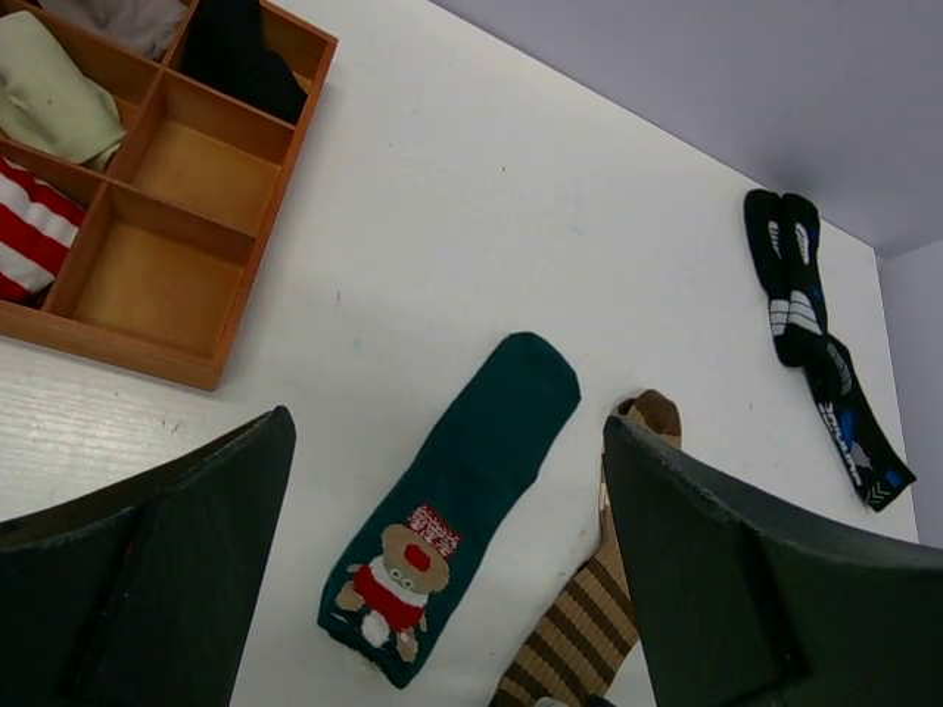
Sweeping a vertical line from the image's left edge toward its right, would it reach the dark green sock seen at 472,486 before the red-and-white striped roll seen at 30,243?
No
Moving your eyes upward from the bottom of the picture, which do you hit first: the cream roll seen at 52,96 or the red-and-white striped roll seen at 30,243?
The red-and-white striped roll
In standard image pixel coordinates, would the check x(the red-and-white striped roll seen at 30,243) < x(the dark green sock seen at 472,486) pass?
Yes
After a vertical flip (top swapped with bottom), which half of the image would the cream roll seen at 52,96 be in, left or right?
Left
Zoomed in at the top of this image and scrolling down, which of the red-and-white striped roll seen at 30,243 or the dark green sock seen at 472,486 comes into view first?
The red-and-white striped roll
